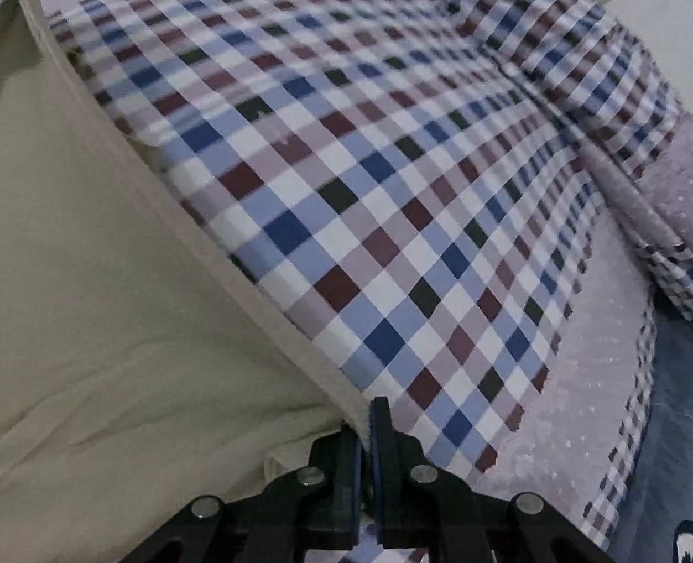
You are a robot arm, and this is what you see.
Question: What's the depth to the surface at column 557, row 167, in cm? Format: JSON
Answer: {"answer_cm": 41.4}

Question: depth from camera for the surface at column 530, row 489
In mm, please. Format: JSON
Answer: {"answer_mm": 249}

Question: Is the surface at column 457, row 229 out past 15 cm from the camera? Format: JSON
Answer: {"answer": true}

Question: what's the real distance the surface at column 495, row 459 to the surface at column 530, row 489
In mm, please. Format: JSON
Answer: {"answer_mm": 74}

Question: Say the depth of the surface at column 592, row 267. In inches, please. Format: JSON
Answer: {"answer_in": 15.3}

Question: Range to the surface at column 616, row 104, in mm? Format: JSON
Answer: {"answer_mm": 339}

